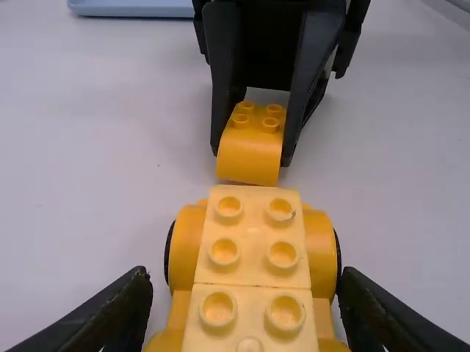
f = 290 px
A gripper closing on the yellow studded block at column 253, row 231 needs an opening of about 3.1 cm.
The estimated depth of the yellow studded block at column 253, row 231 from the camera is 8.7 cm.
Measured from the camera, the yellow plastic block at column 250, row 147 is 14.4 cm away.
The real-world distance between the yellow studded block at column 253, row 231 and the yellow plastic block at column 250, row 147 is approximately 6.6 cm.
